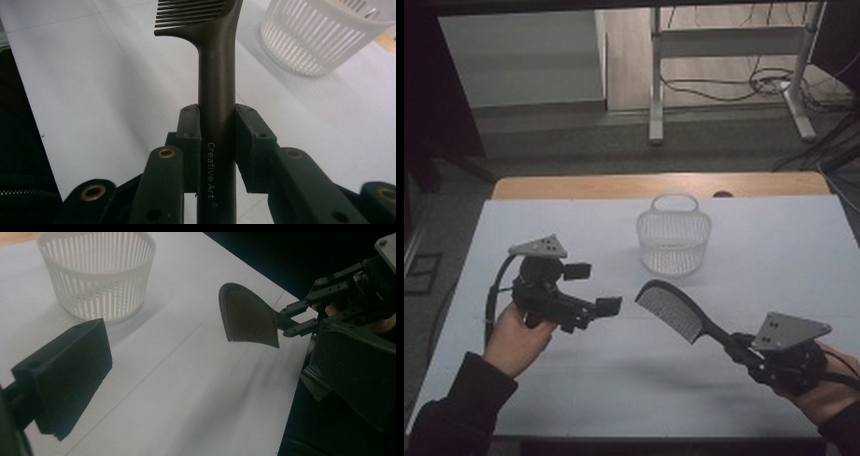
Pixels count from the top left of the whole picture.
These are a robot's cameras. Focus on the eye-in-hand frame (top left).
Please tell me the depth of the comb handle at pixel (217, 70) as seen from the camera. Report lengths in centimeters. 9.0 cm
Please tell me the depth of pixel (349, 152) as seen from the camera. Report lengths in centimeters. 23.2 cm
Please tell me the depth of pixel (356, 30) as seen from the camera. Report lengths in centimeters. 20.7 cm
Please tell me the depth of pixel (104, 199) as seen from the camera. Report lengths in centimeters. 5.6 cm
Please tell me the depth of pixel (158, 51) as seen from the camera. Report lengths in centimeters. 26.2 cm
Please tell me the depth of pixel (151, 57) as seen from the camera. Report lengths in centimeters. 25.4 cm
